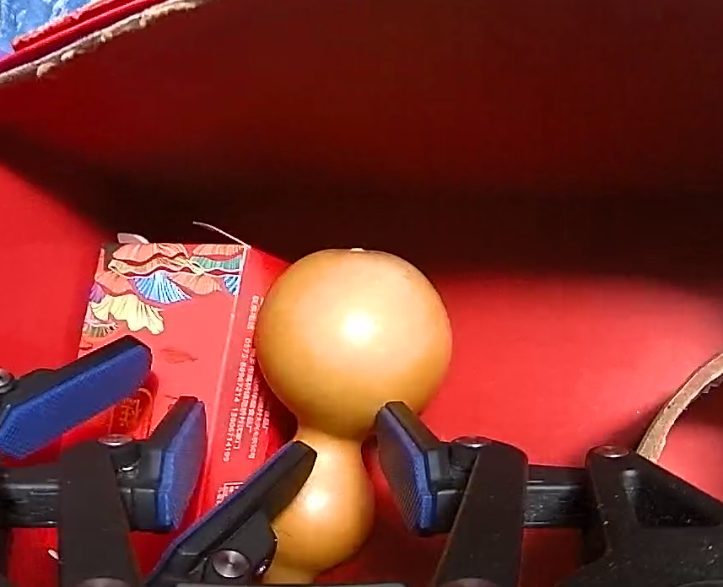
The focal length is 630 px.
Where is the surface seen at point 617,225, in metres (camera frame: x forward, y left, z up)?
(0.188, -0.082, 0.020)

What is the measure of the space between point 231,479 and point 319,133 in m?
0.113

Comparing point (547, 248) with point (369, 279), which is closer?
point (369, 279)

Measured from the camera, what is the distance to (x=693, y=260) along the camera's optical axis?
0.174 m

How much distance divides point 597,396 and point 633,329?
23 mm

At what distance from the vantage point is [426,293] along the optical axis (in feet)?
0.579

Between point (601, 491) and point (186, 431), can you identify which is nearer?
point (601, 491)

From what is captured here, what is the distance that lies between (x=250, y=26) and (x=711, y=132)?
0.374 feet

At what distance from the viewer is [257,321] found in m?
0.186

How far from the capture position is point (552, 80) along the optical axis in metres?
0.129

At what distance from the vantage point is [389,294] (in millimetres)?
169

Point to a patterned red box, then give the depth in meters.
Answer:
(201, 353), 0.199 meters

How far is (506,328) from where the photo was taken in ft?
0.656

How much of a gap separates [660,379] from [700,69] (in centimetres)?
9.6

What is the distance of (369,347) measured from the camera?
0.163m

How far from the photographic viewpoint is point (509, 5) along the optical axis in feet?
0.347

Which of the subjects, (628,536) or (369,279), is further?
(369,279)

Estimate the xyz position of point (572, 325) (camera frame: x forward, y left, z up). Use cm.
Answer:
(19.0, -6.6, -1.0)
